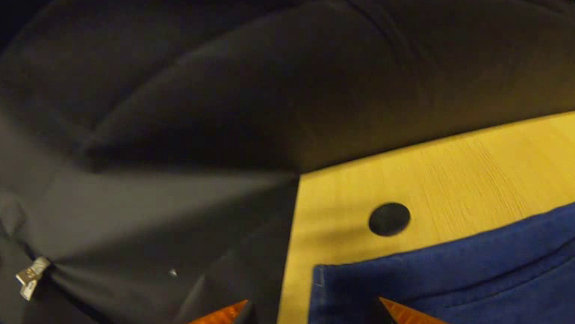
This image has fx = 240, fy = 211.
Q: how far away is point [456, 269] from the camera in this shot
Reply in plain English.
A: 16.0cm, roughly.
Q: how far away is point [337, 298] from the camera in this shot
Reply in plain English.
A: 20.8cm, roughly.
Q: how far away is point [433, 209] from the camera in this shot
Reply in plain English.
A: 22.6cm, roughly.
